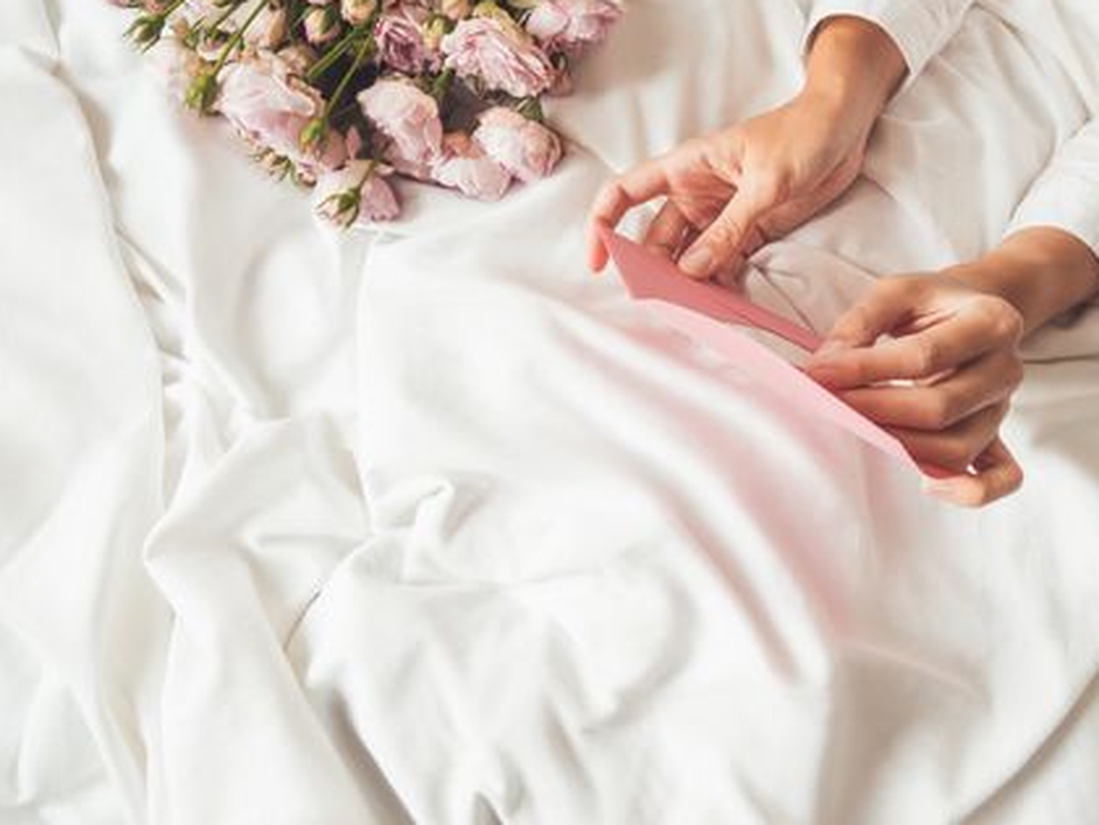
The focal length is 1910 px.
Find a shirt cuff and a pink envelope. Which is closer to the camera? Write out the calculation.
Shirt cuff: at (1092, 226), depth ≈ 89.4 cm
Pink envelope: at (736, 347), depth ≈ 75.5 cm
Comparison: 75.5 < 89.4
Answer: pink envelope
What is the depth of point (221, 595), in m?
0.812
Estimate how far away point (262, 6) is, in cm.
90.6
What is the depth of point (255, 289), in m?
0.935
